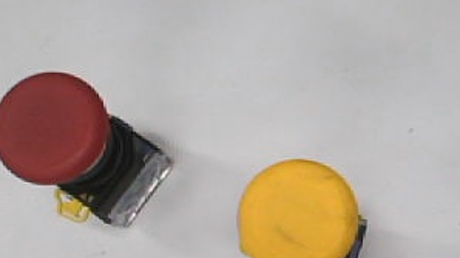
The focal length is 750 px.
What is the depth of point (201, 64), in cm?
32.4
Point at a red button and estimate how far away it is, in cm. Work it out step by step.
Pixel: (50, 121)
Edge pixels: (50, 73), (50, 183)
Size in pixels = 183 − 73 = 110 px
Physical size ≈ 3.7 cm
Depth = focal length × physical size ÷ size in pixels = 750 × 3.7 ÷ 110 = 25.2 cm
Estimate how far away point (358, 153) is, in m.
0.310
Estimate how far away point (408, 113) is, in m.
0.311
